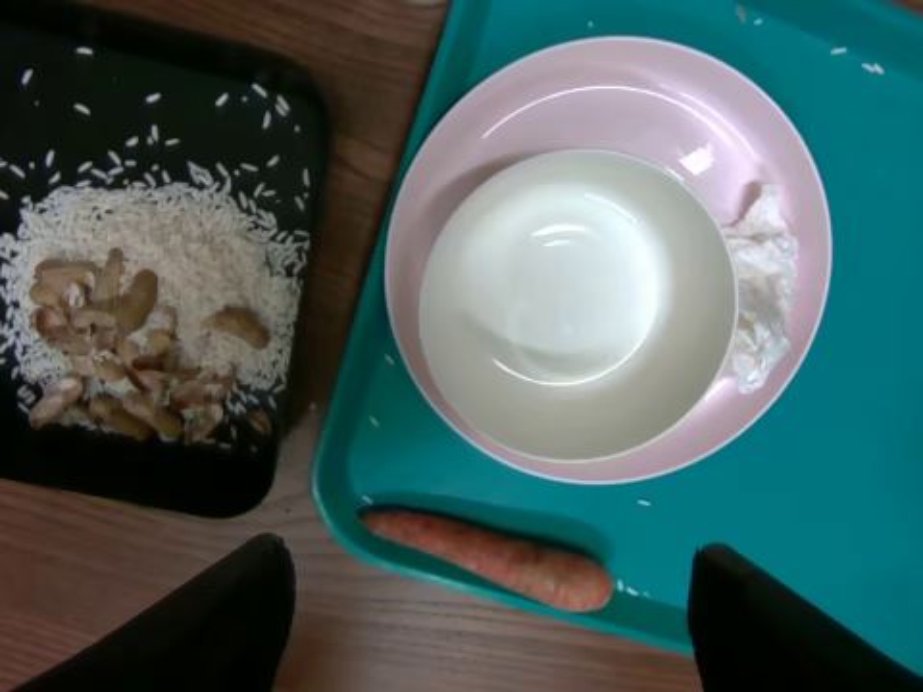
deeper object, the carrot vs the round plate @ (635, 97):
the carrot
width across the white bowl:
127 mm
